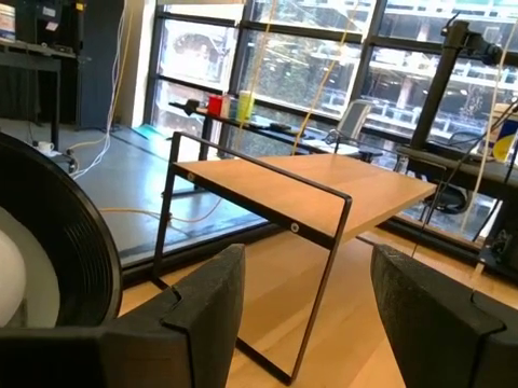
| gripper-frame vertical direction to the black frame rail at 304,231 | Down. |
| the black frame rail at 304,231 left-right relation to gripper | Right. |
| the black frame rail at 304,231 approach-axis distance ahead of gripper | 0.15 m. |
